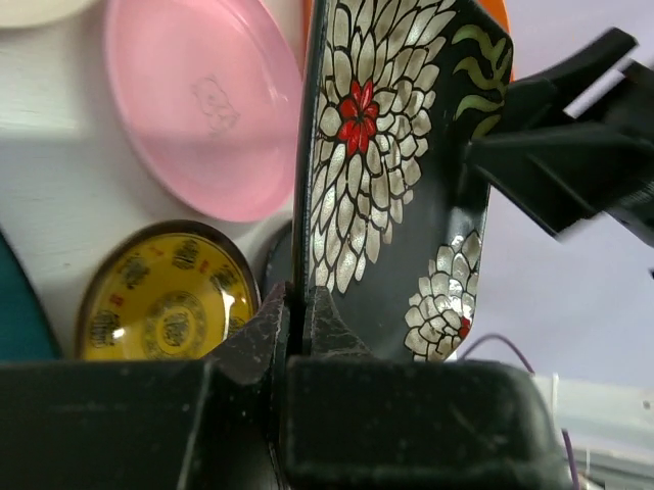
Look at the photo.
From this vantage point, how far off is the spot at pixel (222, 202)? 328mm
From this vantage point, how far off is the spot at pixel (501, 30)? 208mm
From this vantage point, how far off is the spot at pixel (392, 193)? 194mm
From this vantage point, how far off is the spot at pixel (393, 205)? 197mm
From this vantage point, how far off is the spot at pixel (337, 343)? 89mm
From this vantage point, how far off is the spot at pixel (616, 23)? 631mm
